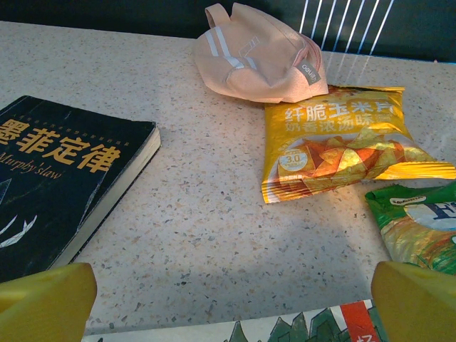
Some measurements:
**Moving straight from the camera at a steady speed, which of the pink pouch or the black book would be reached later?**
the pink pouch

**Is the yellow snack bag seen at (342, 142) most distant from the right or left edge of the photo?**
left

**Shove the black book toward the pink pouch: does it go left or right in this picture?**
right

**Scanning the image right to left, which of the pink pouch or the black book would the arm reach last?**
the black book

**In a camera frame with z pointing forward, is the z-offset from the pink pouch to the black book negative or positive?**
negative

